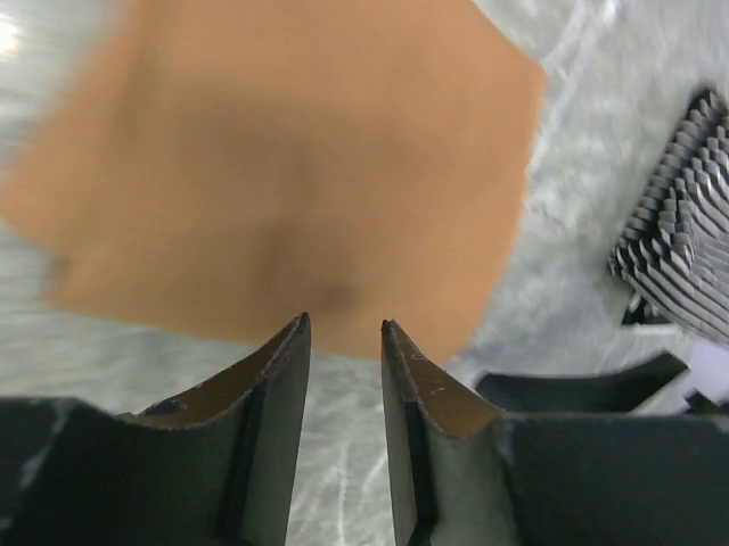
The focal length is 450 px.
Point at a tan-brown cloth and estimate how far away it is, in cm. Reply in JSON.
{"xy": [252, 164], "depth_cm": 18.4}
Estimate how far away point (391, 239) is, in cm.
22.0
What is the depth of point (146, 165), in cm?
16.6
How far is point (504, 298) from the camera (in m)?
0.316
